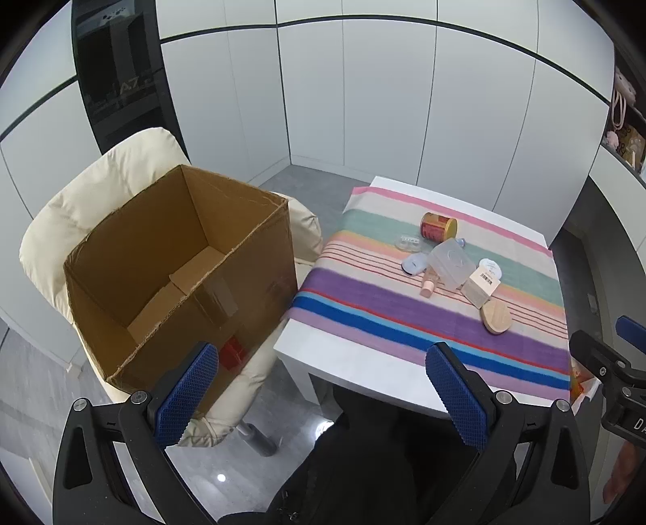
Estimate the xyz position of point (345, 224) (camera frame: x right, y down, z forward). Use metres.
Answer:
(0.054, -0.105, 0.521)

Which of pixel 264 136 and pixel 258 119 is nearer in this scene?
pixel 258 119

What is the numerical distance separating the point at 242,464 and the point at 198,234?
68.3cm

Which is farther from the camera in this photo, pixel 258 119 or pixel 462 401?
pixel 258 119

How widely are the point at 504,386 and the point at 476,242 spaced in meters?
0.322

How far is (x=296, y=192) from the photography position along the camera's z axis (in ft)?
4.657

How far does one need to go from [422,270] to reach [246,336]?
1.061 feet

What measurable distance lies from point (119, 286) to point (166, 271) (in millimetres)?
118

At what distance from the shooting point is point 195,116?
0.871m

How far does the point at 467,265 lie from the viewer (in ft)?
1.281

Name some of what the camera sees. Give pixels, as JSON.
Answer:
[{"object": "cream chair", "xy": [81, 194]}]

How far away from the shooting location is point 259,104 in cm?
115.4

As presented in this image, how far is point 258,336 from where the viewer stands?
0.384 meters

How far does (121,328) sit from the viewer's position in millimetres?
373

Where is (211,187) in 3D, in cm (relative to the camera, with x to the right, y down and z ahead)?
(-18.8, -14.9, 38.1)

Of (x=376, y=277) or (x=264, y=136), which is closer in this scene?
(x=376, y=277)

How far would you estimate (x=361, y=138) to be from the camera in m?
1.256

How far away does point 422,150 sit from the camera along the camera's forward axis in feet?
3.635
